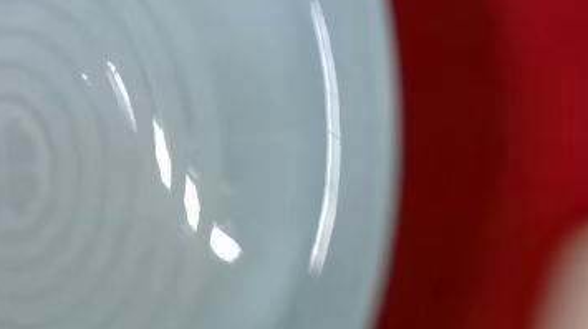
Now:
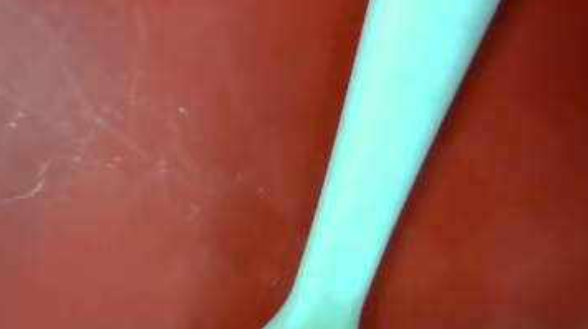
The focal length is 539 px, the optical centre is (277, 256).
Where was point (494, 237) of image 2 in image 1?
out of view
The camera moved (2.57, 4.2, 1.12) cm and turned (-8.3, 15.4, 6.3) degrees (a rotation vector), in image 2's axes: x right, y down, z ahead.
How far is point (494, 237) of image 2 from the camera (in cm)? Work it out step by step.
Same point in image 1: out of view, so can't triangulate
Depth by eye ≈ 8.9 cm
